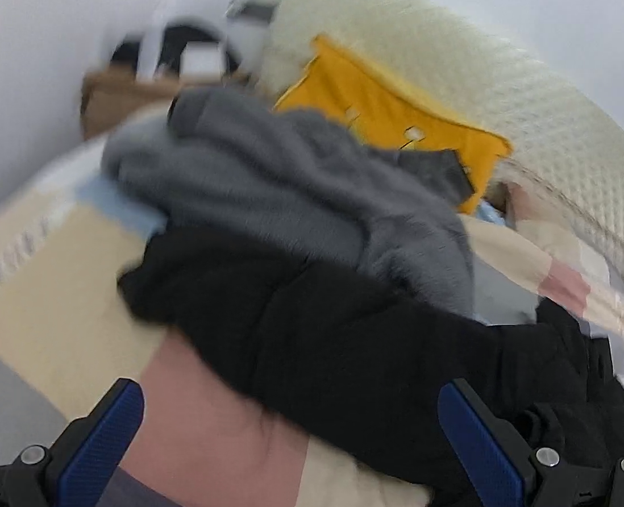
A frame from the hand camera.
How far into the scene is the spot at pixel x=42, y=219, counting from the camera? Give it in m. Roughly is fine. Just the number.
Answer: 0.36
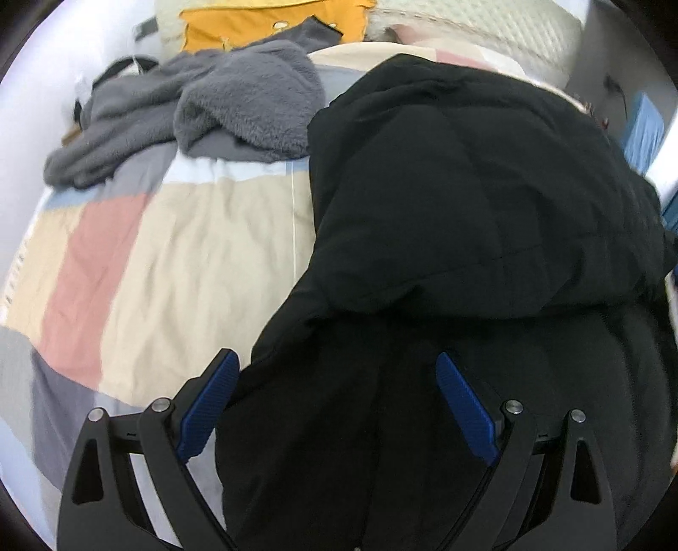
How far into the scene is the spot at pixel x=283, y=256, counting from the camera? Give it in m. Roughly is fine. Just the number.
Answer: 0.20
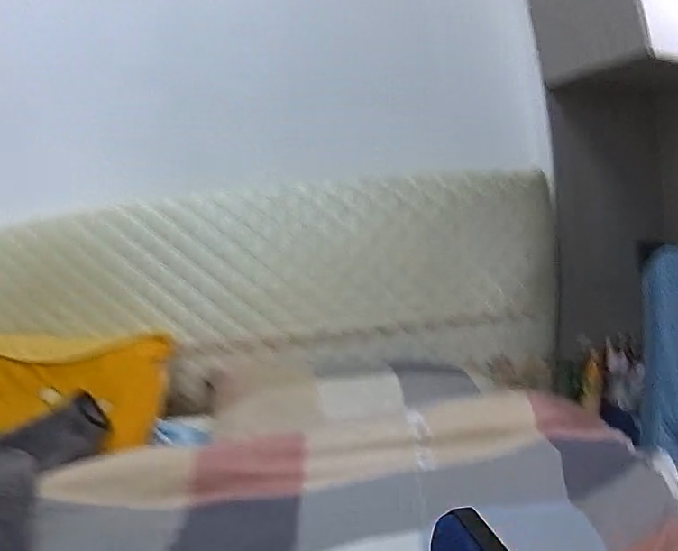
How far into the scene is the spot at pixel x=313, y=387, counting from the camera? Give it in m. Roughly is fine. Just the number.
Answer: 1.11
